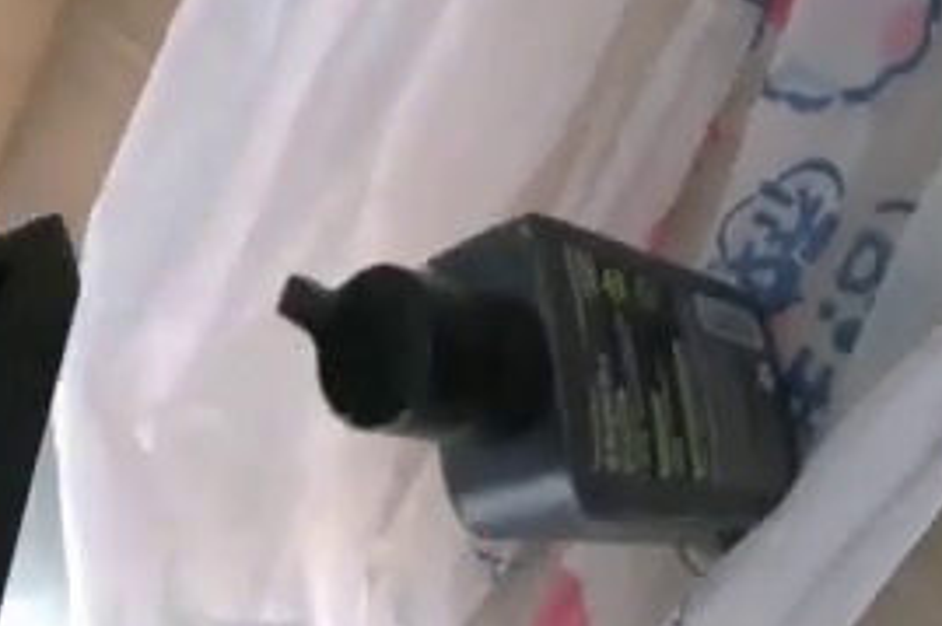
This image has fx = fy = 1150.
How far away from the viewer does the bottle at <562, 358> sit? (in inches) 8.6 in or so.
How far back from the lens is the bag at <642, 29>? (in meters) Maybe 0.332 m.
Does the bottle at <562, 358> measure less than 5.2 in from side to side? yep
